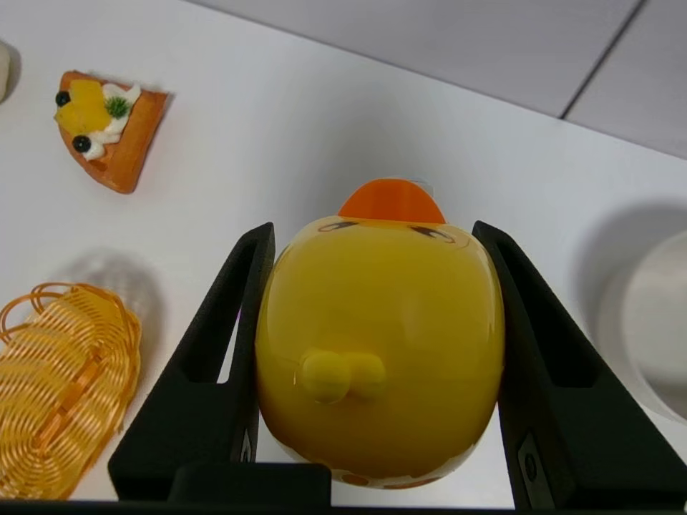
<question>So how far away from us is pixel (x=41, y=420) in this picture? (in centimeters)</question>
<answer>31cm</answer>
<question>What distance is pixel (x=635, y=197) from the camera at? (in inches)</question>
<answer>13in</answer>
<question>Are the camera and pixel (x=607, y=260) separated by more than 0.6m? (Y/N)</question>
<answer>N</answer>
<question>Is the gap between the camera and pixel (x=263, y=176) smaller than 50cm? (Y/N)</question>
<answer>Y</answer>
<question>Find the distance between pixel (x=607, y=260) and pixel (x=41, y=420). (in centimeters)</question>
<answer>41cm</answer>
